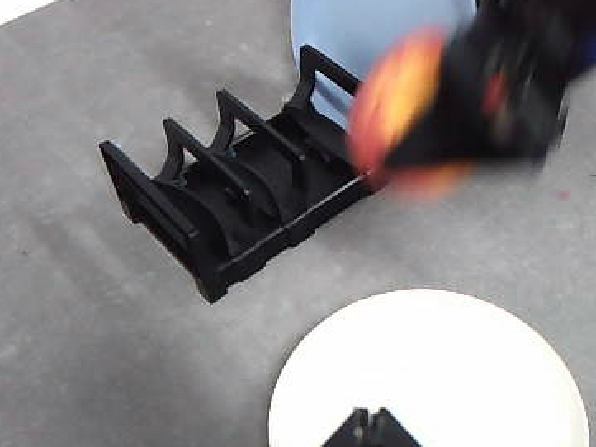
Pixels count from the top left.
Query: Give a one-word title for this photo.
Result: Tabletop
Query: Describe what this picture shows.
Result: A black rack stands on a grey surface between a pale blue object and a white plate, while a dark gripper-like shape and a blurred red-orange object appear at the upper right.
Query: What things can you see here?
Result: There is a black slotted rack, a round white plate, a light blue rounded object, a blurry red and orange object, and black gripper parts on a grey surface.
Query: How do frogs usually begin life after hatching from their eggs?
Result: Most frogs hatch as tadpoles that live in water.
Query: Compare the depth of pixel column 266, row 9 and pixel column 540, row 208. Which is farther?
Result: Pixel column 266, row 9.
Query: From this vantage point, how far off is pixel column 362, row 305?
Result: 0.546 meters.
Query: Could you estimate how far pixel column 344, row 228 is from the camera?
Result: 0.607 meters.
Query: From where the camera sits, does the point seen at column 474, row 381 lie nearer than pixel column 152, row 94? Answer yes or no.
Result: Yes.
